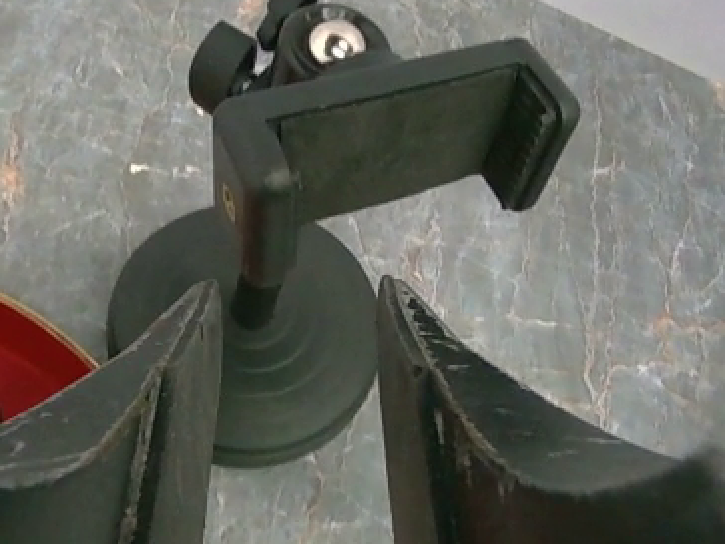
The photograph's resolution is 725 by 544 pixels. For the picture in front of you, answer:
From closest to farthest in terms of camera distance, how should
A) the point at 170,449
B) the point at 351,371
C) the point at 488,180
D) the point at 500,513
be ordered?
the point at 500,513
the point at 170,449
the point at 488,180
the point at 351,371

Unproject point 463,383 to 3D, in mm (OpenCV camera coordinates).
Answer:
(12, 13, 98)

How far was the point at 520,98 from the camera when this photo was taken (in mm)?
165

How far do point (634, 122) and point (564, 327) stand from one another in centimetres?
14.3

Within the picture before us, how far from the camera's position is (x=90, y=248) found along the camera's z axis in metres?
0.328

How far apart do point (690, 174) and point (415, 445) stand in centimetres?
37.3

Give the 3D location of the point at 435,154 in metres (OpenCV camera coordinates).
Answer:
(0.016, -0.026, 0.171)

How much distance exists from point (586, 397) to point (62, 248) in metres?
0.234

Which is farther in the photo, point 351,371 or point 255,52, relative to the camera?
point 351,371

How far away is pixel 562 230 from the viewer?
390 mm

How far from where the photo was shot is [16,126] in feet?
1.138

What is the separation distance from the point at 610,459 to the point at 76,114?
1.105 ft

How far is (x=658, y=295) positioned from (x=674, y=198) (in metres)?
0.063

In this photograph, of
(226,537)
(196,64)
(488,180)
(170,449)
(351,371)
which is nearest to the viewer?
(170,449)

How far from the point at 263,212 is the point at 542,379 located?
0.771ft

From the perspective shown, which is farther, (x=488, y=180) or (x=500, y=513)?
(x=488, y=180)

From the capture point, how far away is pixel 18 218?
1.070 ft

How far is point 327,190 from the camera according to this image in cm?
16.5

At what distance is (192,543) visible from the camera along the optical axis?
11.7 centimetres

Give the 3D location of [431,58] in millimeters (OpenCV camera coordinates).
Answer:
(14, -44, 158)

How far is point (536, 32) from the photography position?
1.493 ft

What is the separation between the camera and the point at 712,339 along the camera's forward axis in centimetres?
38.1

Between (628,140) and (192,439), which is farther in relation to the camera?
(628,140)
